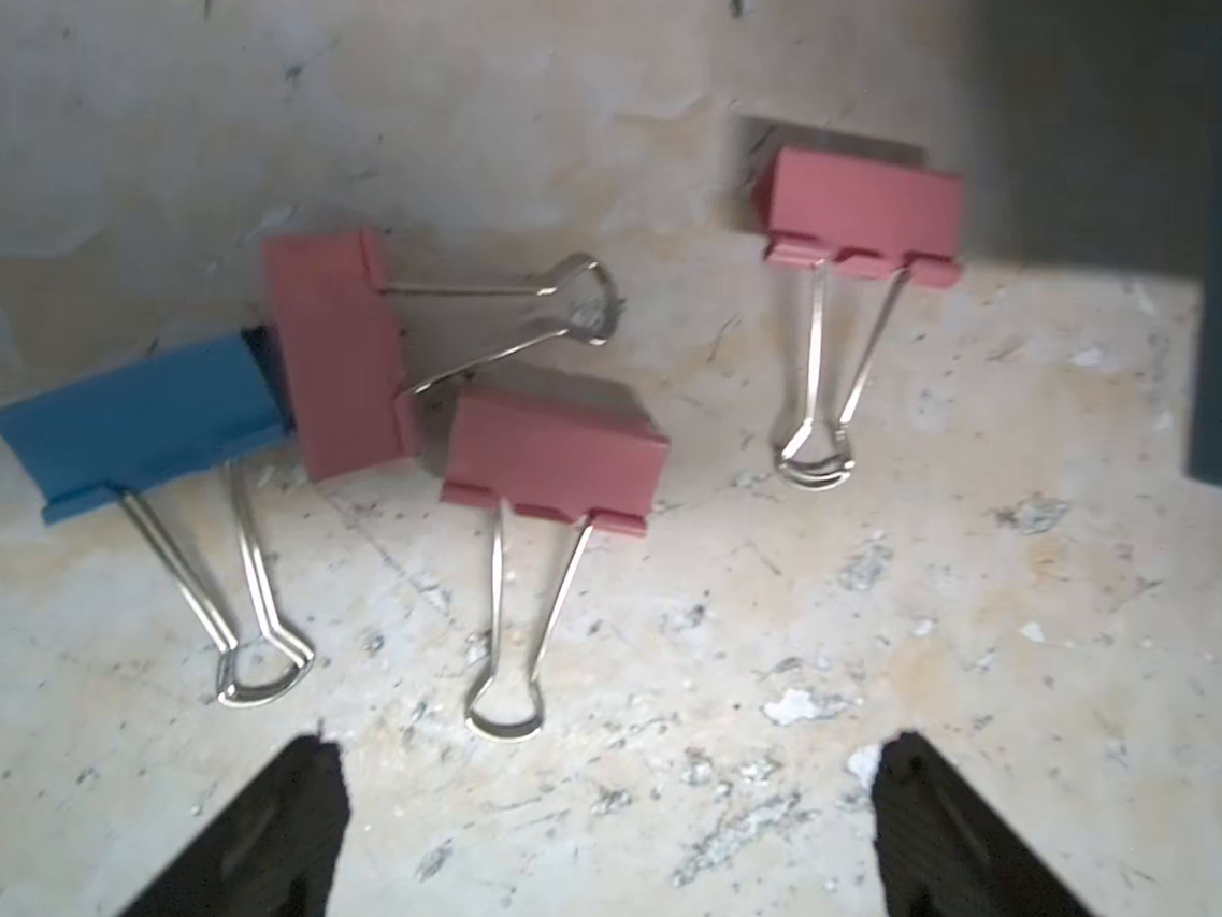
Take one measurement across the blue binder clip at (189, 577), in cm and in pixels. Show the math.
True size ≈ 7.8 cm
Endpoints: (122, 368), (231, 706)
Apparent size = √((231 - 122)² + (706 - 368)²) = 355 px
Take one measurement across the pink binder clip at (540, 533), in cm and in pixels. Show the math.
True size ≈ 8.2 cm
Endpoints: (499, 741), (566, 407)
Apparent size = √((566 - 499)² + (741 - 407)²) = 341 px
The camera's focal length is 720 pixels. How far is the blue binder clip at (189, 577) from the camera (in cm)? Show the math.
Depth = focal length × true size / apparent size = 720 × 7.8 / 355 = 15.8 cm
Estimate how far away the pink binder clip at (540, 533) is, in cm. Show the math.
Depth = focal length × true size / apparent size = 720 × 8.2 / 341 = 17.3 cm
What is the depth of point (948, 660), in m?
0.203
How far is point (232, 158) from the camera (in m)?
0.171
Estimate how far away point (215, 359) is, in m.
0.154
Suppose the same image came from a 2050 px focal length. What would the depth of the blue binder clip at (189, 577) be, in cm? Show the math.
Depth = focal length × true size / apparent size = 2050 × 7.8 / 355 = 45.0 cm
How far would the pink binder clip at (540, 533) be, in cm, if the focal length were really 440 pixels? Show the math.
Depth = focal length × true size / apparent size = 440 × 8.2 / 341 = 10.6 cm
